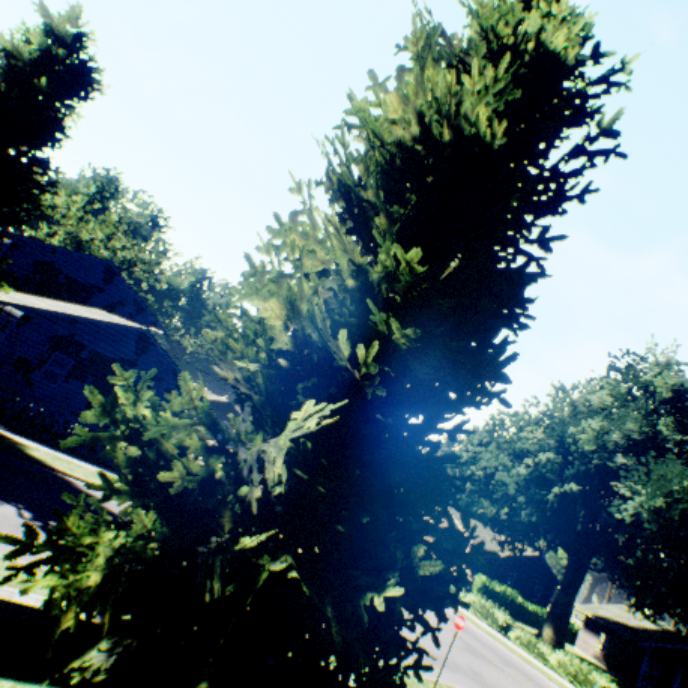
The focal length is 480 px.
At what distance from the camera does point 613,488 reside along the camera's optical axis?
102ft

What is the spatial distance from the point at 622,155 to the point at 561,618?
116ft

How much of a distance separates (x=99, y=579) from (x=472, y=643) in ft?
79.0

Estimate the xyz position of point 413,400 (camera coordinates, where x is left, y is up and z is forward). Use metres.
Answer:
(-1.08, -0.86, 7.20)

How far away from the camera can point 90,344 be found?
2561 centimetres

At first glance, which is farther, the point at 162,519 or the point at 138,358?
the point at 138,358

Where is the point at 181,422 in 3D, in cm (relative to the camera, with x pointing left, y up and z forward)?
(198, -98, 602)

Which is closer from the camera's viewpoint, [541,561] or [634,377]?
[634,377]

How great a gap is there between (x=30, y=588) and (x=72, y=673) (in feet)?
9.41

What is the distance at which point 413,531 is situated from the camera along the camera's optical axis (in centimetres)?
727

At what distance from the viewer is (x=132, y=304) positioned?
120ft

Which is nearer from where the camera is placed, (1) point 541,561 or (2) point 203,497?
(2) point 203,497

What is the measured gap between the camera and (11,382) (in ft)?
77.1

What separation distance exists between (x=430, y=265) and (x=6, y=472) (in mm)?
14668

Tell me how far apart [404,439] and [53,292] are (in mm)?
33052

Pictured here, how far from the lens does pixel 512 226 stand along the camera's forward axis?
824 cm

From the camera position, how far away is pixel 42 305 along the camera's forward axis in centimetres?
2469

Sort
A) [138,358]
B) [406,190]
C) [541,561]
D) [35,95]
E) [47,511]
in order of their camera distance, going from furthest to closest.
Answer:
[541,561]
[138,358]
[35,95]
[47,511]
[406,190]

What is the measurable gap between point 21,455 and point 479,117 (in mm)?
18477

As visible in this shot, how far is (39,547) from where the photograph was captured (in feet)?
22.3

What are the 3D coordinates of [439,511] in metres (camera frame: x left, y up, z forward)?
(-1.77, -3.07, 8.63)

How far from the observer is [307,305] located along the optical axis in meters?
7.40

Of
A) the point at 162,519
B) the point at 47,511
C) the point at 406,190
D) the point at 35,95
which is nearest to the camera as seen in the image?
the point at 162,519
